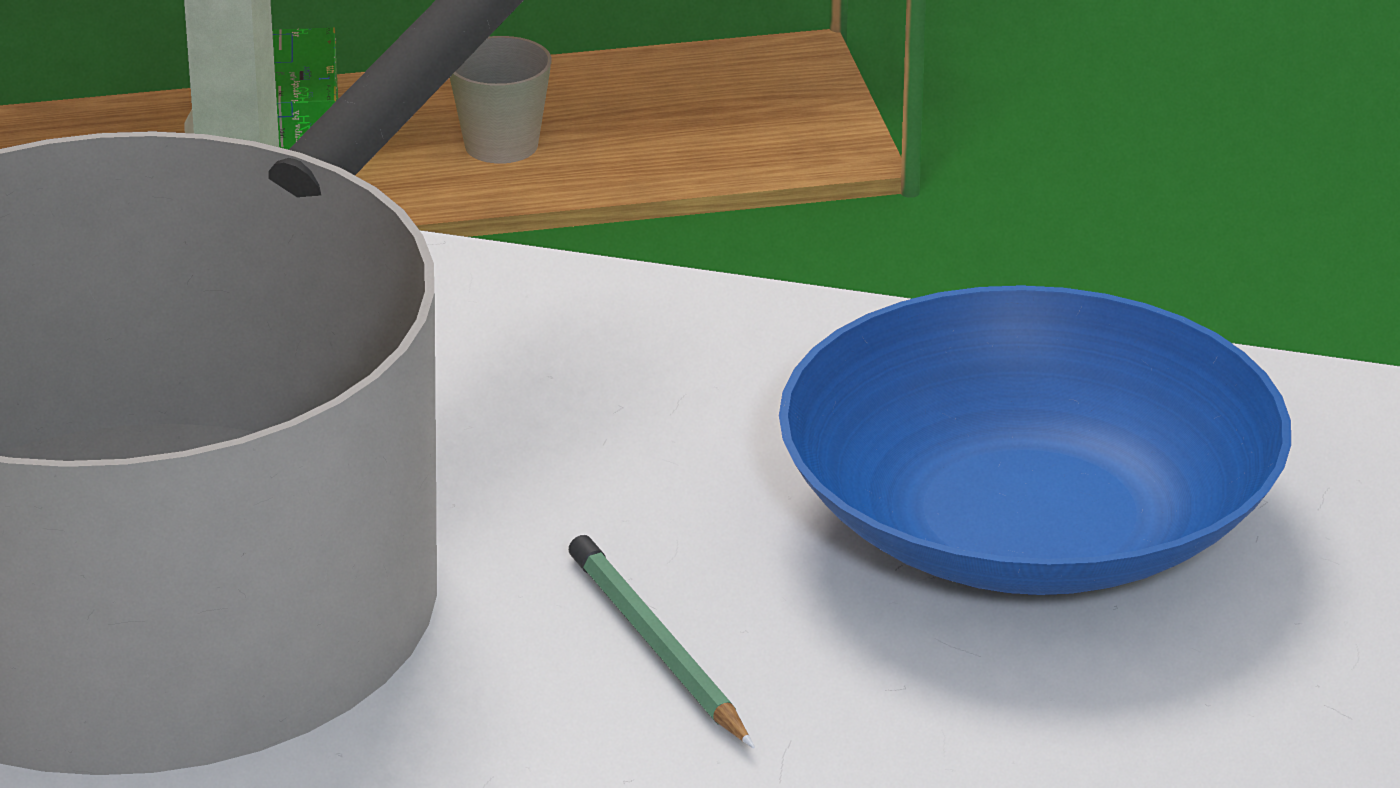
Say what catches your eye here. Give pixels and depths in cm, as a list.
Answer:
- bowl (1034, 436): 143.4 cm

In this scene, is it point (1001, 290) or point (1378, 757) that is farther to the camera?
point (1001, 290)

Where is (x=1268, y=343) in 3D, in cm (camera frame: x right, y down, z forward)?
(43.6, -3.9, 322.0)

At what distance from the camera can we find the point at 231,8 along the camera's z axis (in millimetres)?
2920

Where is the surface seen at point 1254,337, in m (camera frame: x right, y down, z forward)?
(0.426, -0.043, 3.227)

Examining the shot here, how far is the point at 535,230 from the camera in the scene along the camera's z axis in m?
3.363

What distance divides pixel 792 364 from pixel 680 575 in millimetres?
135

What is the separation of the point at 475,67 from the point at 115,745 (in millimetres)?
2198

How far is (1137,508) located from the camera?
4.587 feet

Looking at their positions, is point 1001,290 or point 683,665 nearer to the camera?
point 683,665

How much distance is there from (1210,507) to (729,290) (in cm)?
22.5

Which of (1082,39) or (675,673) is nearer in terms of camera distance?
(675,673)

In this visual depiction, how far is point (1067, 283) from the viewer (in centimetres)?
329.4

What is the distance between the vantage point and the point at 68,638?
125.4 centimetres

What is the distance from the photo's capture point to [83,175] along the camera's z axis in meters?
1.388

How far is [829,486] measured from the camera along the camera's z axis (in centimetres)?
137.7

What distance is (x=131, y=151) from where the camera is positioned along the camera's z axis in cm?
138.6

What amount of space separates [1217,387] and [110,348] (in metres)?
0.374
